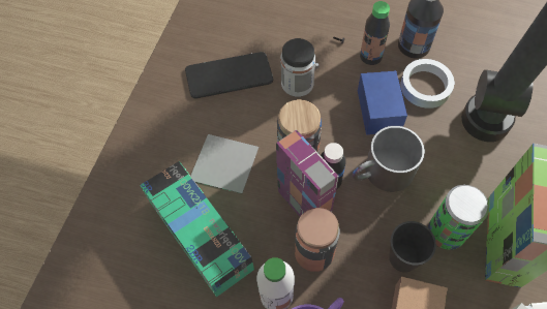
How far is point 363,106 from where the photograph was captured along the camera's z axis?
967mm

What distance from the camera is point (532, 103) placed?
3.249 feet

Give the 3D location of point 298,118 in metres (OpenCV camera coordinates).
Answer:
(0.040, -0.057, 0.829)

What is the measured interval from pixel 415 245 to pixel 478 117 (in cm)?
27.6

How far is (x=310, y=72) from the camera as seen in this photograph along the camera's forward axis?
953 mm

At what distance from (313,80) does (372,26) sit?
146 millimetres

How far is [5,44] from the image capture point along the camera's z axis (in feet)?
7.289

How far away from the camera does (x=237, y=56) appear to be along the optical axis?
1049 mm

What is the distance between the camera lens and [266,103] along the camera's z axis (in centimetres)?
100.3

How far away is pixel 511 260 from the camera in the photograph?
2.403 feet

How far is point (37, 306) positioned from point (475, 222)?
671mm

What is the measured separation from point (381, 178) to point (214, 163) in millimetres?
292

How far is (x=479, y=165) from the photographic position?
92.9 cm

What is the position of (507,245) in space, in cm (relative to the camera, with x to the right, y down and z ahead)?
(34.8, 13.5, 75.5)

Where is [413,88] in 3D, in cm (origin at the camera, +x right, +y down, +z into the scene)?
(26.5, -12.6, 98.4)

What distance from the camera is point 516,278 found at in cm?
78.9
